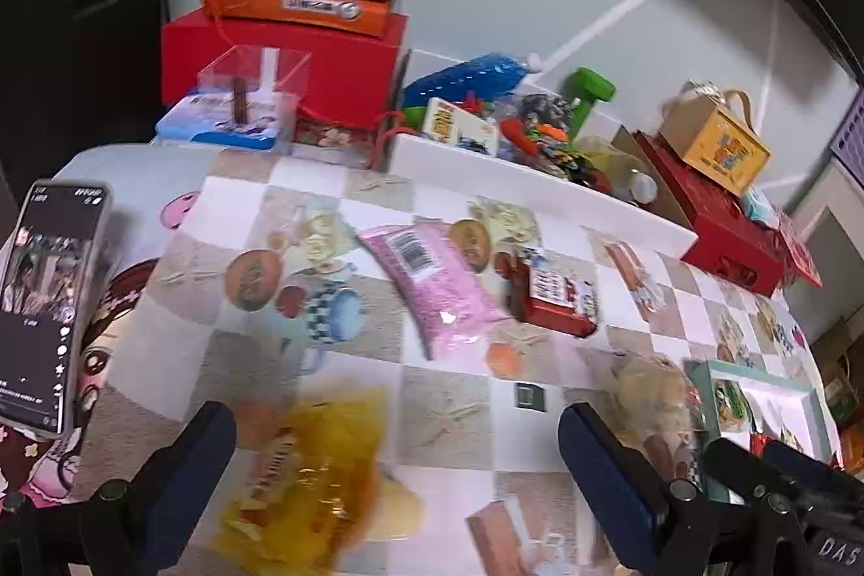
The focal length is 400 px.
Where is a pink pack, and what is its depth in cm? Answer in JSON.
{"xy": [452, 308], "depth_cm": 25.1}
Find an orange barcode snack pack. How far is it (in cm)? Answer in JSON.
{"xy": [303, 505], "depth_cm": 14.9}
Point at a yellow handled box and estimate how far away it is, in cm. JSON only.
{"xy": [720, 144], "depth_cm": 49.1}
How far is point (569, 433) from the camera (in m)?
0.101
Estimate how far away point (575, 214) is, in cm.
39.6
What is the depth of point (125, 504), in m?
0.060
